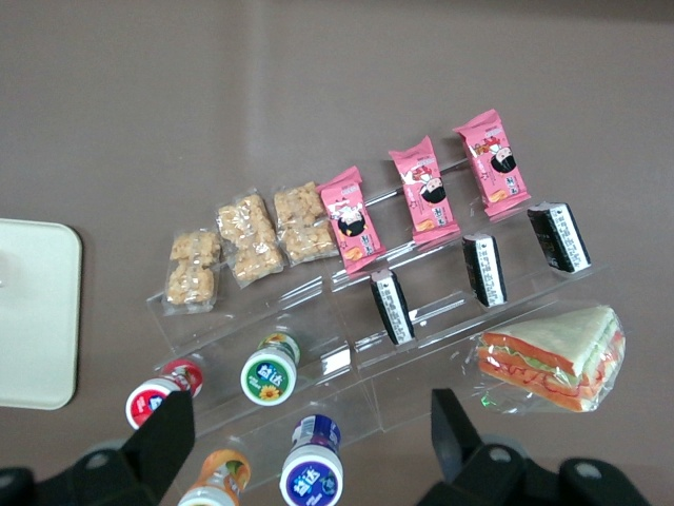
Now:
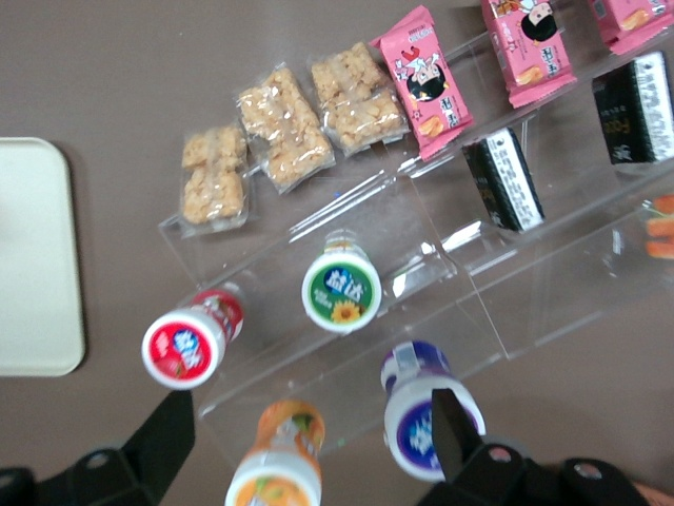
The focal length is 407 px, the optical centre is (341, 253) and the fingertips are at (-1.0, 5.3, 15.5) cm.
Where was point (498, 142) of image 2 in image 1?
[384, 285]
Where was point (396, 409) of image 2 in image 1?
[288, 466]
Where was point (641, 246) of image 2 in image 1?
[476, 362]
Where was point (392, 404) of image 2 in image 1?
[287, 461]
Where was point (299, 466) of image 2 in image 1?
[223, 499]
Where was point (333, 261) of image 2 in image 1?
[263, 358]
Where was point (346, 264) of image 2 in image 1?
[272, 361]
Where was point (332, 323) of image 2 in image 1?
[259, 399]
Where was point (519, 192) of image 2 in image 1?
[397, 318]
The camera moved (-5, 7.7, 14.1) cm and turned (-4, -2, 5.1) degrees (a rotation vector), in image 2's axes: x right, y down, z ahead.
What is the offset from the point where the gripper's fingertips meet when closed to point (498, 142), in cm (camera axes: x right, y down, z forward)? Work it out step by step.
Match in image 1: (384, 285)
Lens distortion: small
With the camera's turn undone = (384, 285) rotated by (4, 2, -5.1) degrees = (400, 252)
Shift in y = 252 − 142 = 110 px
Pixels from centre = 252 − 253 = -1 px
Depth = (focal length × move down − pixels from centre × move ahead) / shift = (407 × 7.7 − (-1) × 14.1) / 110 = (3133.9 − (-14.1)) / 110 = 3148 / 110 = 28.6 cm
Right of the camera = (x − centre x) × depth / focal length = (498 − 341) × 28.6 / 407 = 11.0 cm
Down from the camera = (y − centre y) × depth / focal length = (142 − 253) × 28.6 / 407 = -7.8 cm
Offset = (right, down, depth) − fingertips = (11.0, -7.8, 28.6) − (-1.0, 5.3, 15.5) = (12.0, -13.1, 13.1) cm
Would closing now pinch that exact spot? no
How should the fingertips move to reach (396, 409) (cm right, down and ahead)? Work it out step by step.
Match in image 1: (288, 466)
Lens distortion: small
With the camera's turn undone = (288, 466) rotated by (4, 2, -5.1) degrees = (321, 434)
Shift in x = 321 − 396 = -75 px
Pixels from centre = 321 − 341 = -20 px
Depth = (focal length × move right − pixels from centre × move ahead) / shift = (407 × (-5) − (-20) × 14.1) / (-75) = (-2035 − (-282)) / (-75) = -1753 / (-75) = 23.4 cm
Right of the camera = (x − centre x) × depth / focal length = (396 − 341) × 23.4 / 407 = 3.2 cm
Down from the camera = (y − centre y) × depth / focal length = (409 − 253) × 23.4 / 407 = 9.0 cm
Offset = (right, down, depth) − fingertips = (3.2, 9.0, 23.4) − (-1.0, 5.3, 15.5) = (4.2, 3.7, 7.9) cm
Would closing now pinch that exact spot? no
